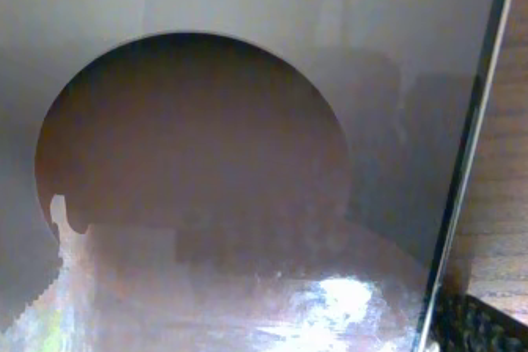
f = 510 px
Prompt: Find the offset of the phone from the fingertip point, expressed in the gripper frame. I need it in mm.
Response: 1 millimetre right; 56 millimetres up; 4 millimetres back

